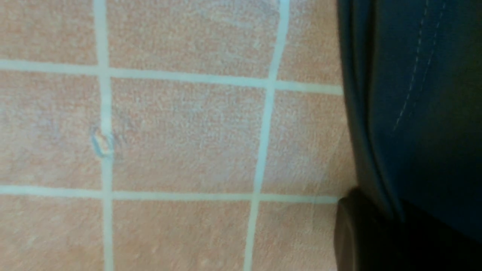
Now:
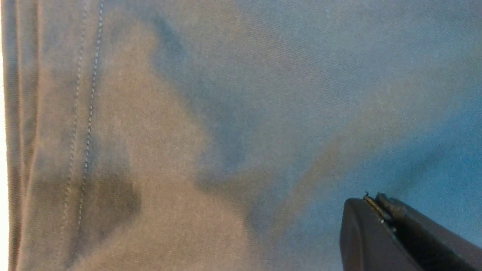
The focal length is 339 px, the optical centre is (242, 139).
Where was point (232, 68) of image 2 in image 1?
out of view
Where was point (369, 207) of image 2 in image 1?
on the gripper
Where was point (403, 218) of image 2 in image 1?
on the gripper
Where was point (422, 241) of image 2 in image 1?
on the gripper
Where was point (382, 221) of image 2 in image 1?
on the gripper
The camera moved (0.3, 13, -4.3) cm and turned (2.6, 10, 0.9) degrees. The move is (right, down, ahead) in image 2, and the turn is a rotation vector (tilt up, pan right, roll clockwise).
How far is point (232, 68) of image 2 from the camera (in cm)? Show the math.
Match in image 1: out of view, so can't triangulate
Estimated depth ≈ 15.1 cm
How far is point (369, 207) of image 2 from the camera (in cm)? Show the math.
Match in image 1: it moves with the camera, so can't triangulate
Estimated depth ≈ 10.6 cm
